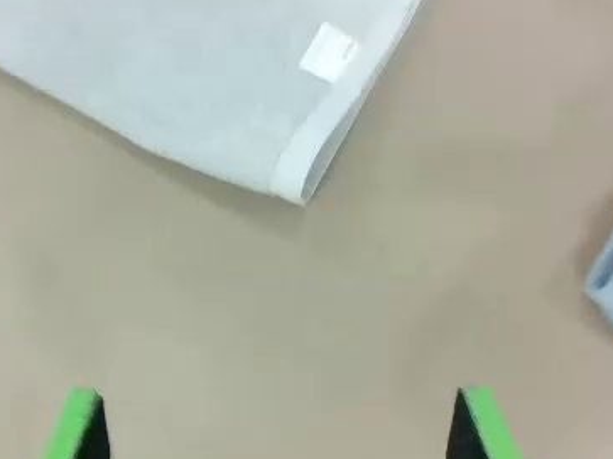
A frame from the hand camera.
Would a gripper nudging the towel at [203, 10] straight to the image's closest side edge push it left or right? left
Would cropping away the left half of the photo leave the part of the towel at [203, 10] in it? no
